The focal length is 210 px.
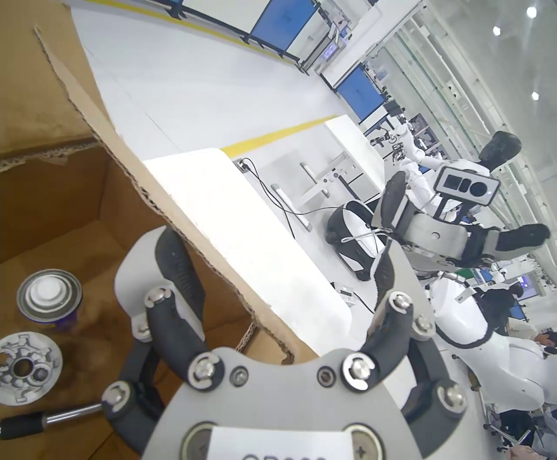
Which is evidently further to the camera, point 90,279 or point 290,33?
point 290,33

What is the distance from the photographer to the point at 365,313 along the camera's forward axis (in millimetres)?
1756

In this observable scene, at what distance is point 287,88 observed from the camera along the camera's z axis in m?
3.272

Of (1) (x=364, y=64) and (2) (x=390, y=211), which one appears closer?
(2) (x=390, y=211)

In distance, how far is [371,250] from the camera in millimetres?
1710

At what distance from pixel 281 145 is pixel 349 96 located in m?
5.133

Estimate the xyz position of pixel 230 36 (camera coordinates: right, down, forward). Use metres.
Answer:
(-0.757, -2.714, 2.760)

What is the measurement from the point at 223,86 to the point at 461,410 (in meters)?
2.518

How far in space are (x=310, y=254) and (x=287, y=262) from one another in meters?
1.124

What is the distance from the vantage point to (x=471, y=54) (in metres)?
4.698

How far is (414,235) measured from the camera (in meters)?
0.222

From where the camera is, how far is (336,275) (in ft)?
5.595

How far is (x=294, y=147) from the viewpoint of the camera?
2401mm

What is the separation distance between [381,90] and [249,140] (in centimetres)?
593.8

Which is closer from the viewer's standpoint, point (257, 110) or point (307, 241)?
point (307, 241)

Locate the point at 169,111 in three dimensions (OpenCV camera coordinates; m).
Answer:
(-0.775, -0.802, 1.356)

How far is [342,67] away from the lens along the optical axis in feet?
17.402

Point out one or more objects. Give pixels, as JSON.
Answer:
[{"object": "round metal disc", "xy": [28, 371]}, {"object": "small purple can", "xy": [49, 295]}]
